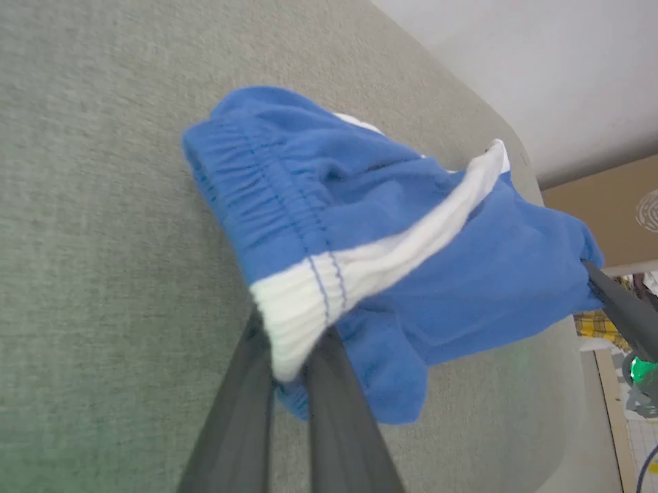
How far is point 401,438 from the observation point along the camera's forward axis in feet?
0.573

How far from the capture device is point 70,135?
9.5 cm

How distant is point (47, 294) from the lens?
0.085m

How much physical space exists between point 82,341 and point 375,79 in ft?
0.734

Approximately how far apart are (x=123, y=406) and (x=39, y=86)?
9.9 centimetres

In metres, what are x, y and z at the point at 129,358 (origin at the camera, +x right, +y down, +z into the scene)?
(-0.059, 0.033, 0.096)

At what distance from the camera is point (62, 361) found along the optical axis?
85 mm

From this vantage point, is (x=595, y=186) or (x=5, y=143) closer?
(x=5, y=143)

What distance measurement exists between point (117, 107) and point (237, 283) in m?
0.074

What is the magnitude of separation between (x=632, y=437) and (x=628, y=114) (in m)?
1.566

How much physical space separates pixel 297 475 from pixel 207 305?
0.246ft

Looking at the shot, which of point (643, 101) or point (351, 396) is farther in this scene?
point (643, 101)

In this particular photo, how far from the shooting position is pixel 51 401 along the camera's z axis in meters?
0.082

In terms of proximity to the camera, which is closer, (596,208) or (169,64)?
(169,64)

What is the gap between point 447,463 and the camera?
0.198 meters

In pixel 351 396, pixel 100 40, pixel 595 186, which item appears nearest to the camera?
pixel 351 396

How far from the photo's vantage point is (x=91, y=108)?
101mm

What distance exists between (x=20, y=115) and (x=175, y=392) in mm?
95

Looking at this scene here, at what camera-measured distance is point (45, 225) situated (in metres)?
0.087

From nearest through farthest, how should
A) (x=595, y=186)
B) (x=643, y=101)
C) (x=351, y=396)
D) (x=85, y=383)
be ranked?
(x=351, y=396)
(x=85, y=383)
(x=643, y=101)
(x=595, y=186)

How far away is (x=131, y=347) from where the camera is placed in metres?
0.097

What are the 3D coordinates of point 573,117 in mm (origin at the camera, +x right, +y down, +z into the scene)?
(497, -264, 705)

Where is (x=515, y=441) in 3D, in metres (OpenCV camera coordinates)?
(0.142, 0.150, 0.269)
